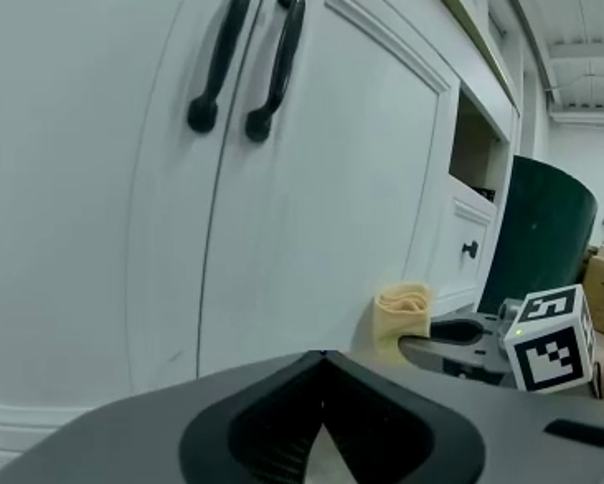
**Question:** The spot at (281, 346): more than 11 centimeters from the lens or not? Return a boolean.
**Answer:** True

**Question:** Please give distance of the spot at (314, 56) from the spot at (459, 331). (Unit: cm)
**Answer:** 32.7 centimeters

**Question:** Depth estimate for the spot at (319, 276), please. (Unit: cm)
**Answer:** 22.5 centimeters

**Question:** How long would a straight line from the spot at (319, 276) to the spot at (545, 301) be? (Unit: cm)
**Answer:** 22.0 centimeters

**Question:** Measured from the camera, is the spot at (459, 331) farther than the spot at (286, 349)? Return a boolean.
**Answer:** True

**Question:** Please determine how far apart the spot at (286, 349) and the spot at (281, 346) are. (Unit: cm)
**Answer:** 0.8 centimeters

